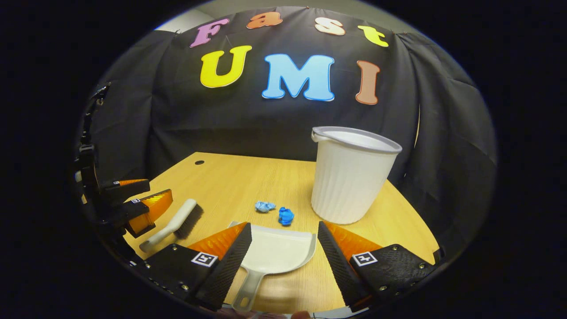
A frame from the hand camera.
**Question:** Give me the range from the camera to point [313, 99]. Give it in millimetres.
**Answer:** Roughly 556 mm.

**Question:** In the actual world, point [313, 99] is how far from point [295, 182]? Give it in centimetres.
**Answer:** Straight line: 41.2 cm.

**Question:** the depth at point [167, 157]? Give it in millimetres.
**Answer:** Roughly 671 mm.

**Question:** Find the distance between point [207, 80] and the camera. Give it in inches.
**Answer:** Looks like 20.7 in.

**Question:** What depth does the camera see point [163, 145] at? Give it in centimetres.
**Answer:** Close to 64.3 cm.

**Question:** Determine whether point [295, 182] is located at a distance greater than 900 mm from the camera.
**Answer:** no

